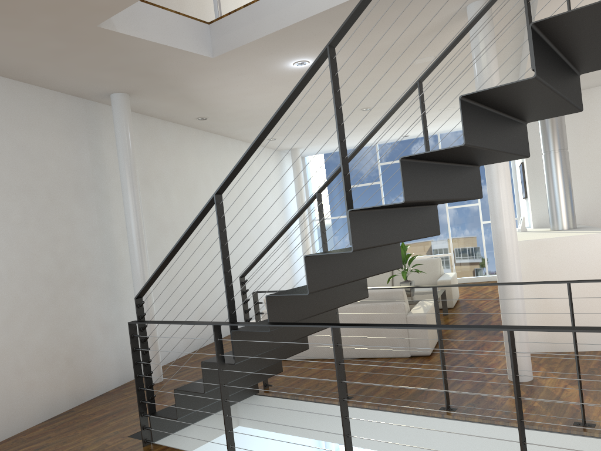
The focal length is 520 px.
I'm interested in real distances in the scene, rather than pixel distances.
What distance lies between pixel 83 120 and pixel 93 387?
2149 mm

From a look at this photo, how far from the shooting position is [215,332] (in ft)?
8.24

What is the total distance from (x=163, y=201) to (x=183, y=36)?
2035mm

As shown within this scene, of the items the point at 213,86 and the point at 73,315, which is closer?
the point at 73,315

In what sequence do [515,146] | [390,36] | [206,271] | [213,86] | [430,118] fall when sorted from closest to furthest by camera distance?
1. [515,146]
2. [390,36]
3. [213,86]
4. [206,271]
5. [430,118]

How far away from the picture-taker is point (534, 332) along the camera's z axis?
3.89 m

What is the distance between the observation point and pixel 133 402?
12.5 feet

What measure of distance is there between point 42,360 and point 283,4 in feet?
9.57

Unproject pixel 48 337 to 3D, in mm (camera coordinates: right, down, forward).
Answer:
(-1805, 703, 3726)

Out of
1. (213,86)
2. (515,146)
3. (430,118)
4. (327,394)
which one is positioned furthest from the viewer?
(430,118)

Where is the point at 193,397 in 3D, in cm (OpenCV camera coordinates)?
(-60, 89, 292)

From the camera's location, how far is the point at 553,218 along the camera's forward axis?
4.77 meters

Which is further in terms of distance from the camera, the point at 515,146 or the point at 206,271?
the point at 206,271

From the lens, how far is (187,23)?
3.54 m

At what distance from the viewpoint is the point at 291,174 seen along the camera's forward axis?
8.54 metres

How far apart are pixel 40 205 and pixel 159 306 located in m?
1.57

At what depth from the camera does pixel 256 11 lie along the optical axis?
344cm

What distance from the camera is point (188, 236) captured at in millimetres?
2713

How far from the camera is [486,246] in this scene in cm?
817

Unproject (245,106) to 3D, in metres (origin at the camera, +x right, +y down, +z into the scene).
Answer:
(-0.55, -1.32, 5.17)

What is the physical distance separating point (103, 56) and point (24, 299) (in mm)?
1734

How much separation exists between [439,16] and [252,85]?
1.70 m

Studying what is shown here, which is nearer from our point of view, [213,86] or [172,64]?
[172,64]
